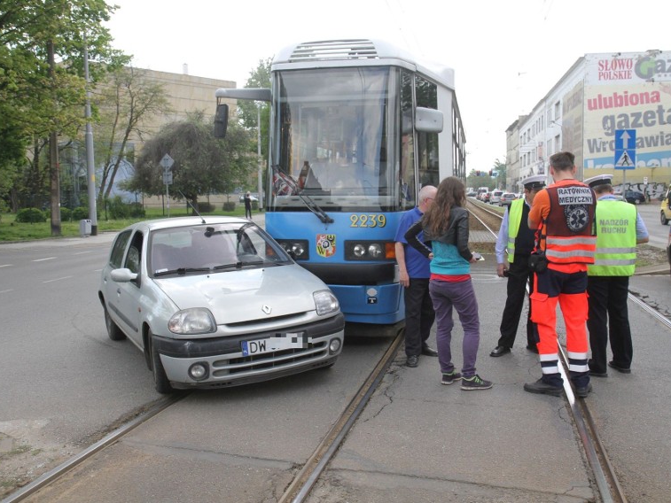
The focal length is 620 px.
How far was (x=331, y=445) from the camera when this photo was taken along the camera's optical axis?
4.02m

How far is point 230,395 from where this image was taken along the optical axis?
5163mm

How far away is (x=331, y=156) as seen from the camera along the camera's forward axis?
22.3 ft

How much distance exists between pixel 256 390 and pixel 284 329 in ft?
2.07

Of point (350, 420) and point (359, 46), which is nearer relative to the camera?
point (350, 420)

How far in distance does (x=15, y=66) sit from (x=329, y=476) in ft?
75.8

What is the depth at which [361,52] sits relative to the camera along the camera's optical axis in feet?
22.4

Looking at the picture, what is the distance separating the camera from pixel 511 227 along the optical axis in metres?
6.25

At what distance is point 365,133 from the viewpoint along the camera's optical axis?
672 cm

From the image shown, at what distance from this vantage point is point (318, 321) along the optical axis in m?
5.30

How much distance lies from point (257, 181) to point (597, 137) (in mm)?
34129

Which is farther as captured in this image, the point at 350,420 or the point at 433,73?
the point at 433,73

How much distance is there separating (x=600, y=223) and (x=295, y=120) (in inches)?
132

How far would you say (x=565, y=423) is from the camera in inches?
173

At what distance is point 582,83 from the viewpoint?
62691 millimetres

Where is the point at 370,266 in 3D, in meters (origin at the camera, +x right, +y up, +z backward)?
(0.37, -0.15, -6.47)

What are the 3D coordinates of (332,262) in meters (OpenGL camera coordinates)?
(-0.03, -0.12, -6.65)

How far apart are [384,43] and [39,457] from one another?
5.20 metres

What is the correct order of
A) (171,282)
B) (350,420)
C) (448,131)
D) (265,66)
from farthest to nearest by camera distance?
1. (265,66)
2. (448,131)
3. (171,282)
4. (350,420)

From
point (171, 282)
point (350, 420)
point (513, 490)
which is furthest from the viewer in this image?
point (171, 282)

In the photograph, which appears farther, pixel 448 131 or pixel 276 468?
pixel 448 131

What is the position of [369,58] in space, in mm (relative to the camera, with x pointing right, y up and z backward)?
(369, 2110, -6776)

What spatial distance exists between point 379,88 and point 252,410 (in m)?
3.75
